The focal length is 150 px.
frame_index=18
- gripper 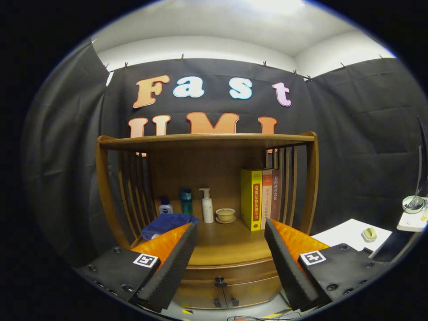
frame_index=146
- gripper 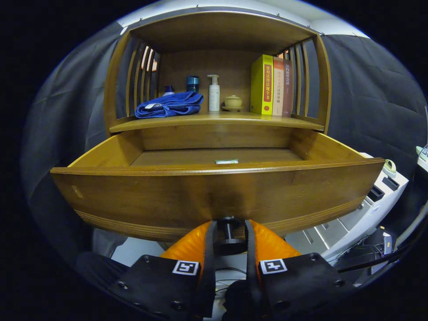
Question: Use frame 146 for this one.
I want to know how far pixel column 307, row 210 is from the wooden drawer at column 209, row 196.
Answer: 119 millimeters.

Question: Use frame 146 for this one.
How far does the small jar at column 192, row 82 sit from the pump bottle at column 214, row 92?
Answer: 108 millimeters.

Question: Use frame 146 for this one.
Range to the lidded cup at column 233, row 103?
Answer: 544 millimeters.

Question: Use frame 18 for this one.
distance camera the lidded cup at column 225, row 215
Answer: 592 millimeters.

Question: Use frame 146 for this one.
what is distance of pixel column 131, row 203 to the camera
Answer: 127 millimeters.

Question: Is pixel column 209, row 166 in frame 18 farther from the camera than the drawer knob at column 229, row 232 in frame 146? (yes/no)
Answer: Yes.

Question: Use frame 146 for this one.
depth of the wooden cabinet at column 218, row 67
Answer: 538 millimeters.

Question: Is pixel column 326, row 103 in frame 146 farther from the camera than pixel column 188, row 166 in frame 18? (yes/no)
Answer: No.

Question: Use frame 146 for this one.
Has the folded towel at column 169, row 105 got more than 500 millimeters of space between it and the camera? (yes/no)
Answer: No.

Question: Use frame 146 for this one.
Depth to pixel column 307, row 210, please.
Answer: 138 millimeters.

